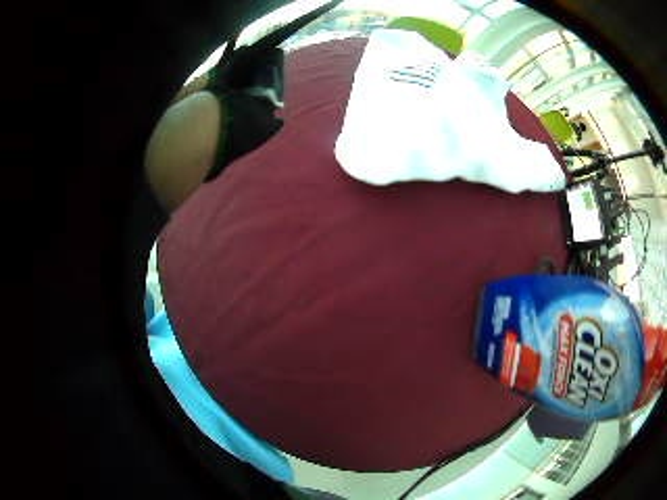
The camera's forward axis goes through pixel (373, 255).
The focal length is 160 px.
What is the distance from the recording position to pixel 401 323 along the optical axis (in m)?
0.109

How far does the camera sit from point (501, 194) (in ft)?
0.457

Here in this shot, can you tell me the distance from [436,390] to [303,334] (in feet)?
0.419

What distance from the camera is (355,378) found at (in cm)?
10.0

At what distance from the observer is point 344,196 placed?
114 mm

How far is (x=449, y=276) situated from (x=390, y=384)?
10.0 centimetres

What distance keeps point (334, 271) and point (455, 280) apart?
95 millimetres

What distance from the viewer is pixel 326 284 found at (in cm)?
10.5

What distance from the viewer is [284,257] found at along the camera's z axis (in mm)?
104

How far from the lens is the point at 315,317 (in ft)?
0.332

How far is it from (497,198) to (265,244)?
226 millimetres

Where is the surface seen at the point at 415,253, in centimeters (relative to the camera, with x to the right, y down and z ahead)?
(3.2, -0.2, 11.6)

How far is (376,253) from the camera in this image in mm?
112

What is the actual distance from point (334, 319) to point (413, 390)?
0.095 meters

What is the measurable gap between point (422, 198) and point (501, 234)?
3.80 inches

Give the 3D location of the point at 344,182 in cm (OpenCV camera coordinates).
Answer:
(-2.2, -5.8, 11.7)

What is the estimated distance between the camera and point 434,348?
0.111 m

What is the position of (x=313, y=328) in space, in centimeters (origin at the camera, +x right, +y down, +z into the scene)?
(-4.2, 5.1, 10.0)
